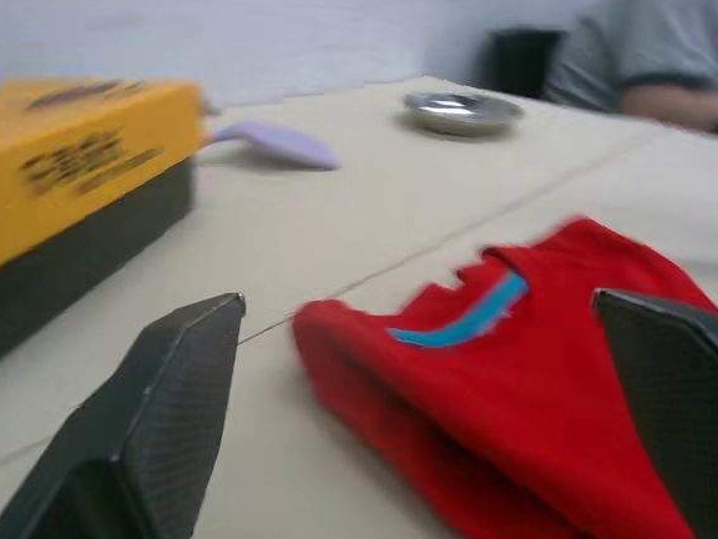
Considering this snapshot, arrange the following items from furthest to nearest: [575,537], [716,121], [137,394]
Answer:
[716,121], [575,537], [137,394]

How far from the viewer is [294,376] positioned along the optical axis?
0.21 meters

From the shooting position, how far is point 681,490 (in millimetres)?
73

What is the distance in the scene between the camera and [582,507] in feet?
0.46

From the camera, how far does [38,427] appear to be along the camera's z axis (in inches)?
7.17

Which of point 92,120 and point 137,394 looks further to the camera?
point 92,120

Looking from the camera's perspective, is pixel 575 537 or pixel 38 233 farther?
pixel 38 233

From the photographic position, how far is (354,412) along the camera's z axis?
0.612 ft

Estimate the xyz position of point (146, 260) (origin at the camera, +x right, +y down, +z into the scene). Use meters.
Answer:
(-0.126, -0.006, 0.291)

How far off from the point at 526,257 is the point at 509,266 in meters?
0.01

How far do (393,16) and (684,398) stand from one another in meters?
0.78

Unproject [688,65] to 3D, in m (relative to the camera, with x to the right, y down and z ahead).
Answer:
(0.551, -0.341, 0.799)

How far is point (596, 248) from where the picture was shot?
0.31 meters

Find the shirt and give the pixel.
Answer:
(501, 381)

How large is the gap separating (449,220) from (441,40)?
55.8 centimetres

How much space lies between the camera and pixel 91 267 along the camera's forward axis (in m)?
0.26

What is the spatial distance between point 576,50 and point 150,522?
100.8 cm

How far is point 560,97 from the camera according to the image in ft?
2.97
